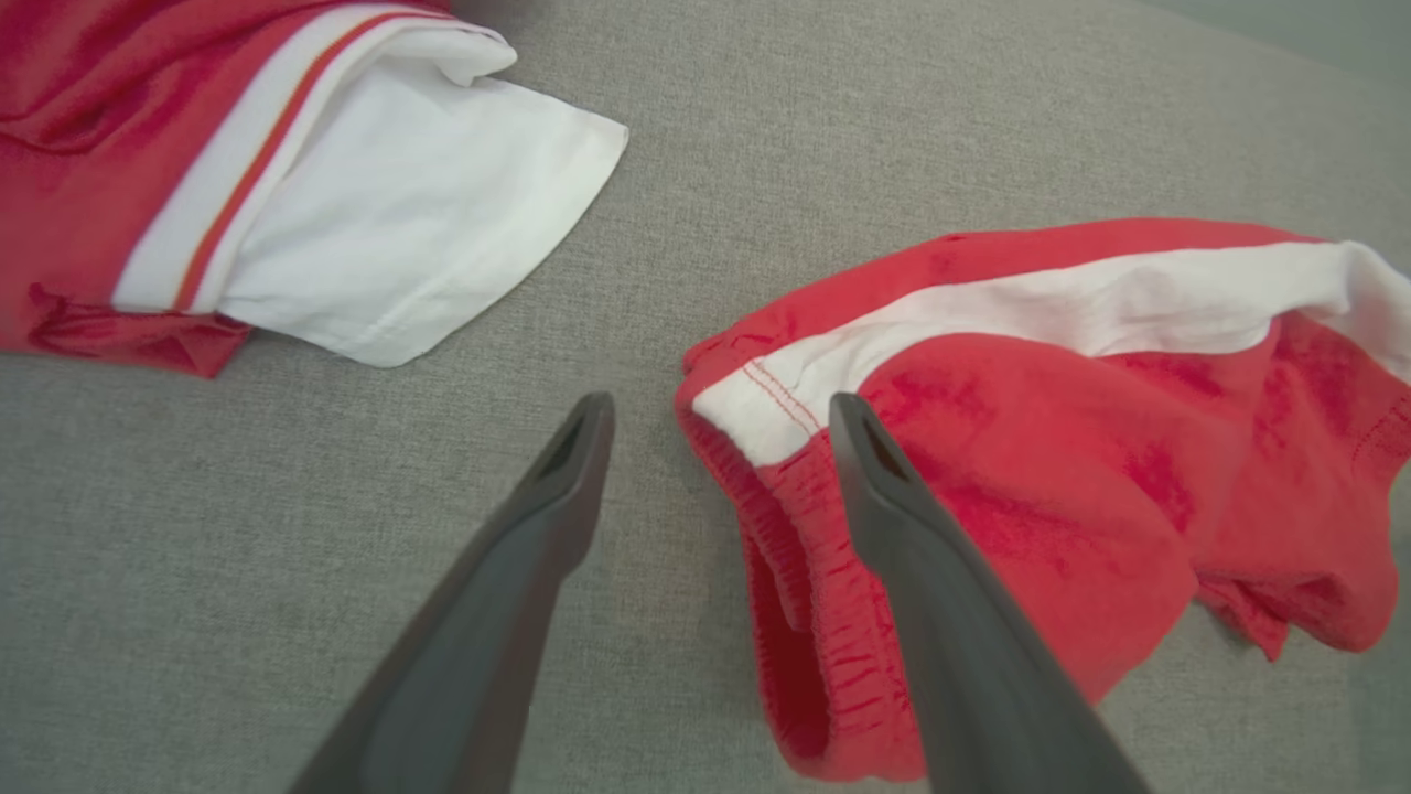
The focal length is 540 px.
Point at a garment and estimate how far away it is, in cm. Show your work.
Pixel: (1129, 376)
Edges: (1010, 231), (1134, 665)
Size in the image = sqrt((1134 - 1010)^2 + (665 - 231)^2) = 451 px
Actual size ≈ 11.7 cm
Distance from the camera = focal length * actual size / size in the image = 540 * 11.7 / 451 = 14.0 cm
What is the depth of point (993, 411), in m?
0.134
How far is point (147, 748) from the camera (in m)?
0.141
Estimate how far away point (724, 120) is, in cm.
21.2
